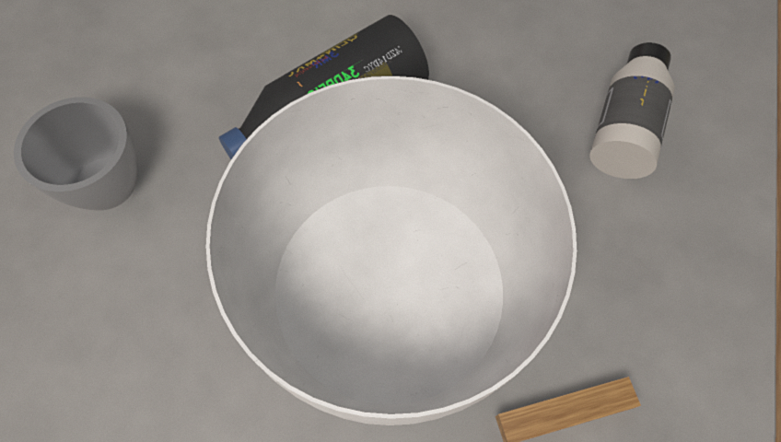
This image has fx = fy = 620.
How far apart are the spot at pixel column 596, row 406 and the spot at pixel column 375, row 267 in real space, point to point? approx. 16.2 cm
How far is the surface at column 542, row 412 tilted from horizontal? approx. 0°
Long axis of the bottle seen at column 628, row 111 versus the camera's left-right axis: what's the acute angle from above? approx. 69°
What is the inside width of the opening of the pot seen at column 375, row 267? approx. 18.4 cm
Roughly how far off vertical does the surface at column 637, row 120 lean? approx. 85°
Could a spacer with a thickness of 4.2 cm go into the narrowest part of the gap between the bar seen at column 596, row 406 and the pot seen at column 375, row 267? no
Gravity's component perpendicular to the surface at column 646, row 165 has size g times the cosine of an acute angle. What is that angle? approx. 90°
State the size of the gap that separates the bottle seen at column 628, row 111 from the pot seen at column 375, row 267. approx. 8.5 cm
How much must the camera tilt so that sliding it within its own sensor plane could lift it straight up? approx. 66°
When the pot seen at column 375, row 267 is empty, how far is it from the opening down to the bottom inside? approx. 10.0 cm
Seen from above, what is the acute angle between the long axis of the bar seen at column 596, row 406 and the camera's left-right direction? approx. 15°
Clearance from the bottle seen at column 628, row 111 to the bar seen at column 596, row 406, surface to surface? approx. 14.4 cm
